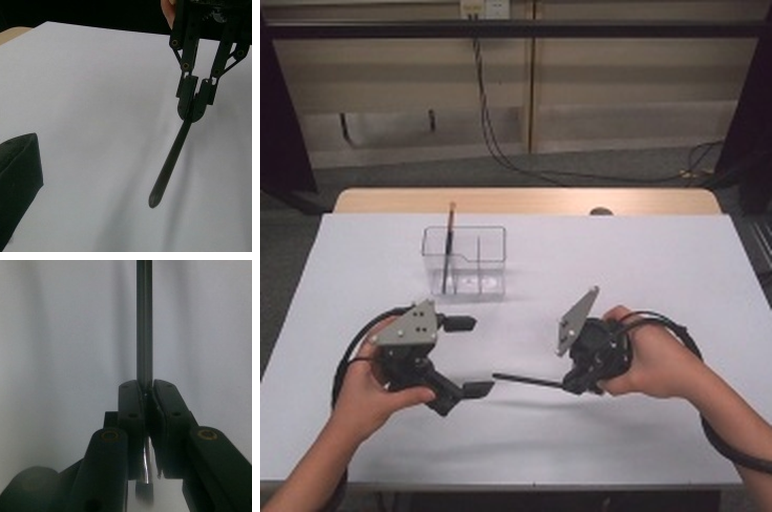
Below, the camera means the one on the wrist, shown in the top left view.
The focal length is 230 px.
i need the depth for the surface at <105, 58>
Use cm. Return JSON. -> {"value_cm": 42.0}
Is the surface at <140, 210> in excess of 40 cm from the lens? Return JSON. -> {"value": false}
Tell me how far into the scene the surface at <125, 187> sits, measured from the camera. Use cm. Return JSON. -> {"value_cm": 21.0}
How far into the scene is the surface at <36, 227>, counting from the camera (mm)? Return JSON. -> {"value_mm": 179}
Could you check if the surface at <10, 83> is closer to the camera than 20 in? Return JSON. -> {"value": true}
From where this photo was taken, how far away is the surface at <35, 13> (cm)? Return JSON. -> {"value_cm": 126.8}
